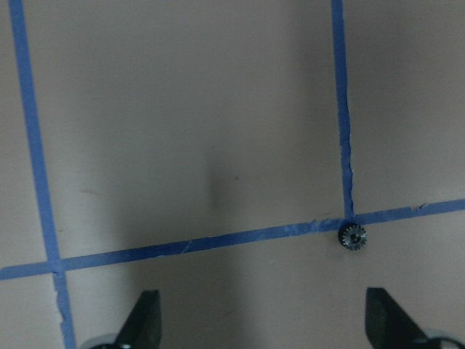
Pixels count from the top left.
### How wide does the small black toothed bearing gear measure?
0.9 inches.

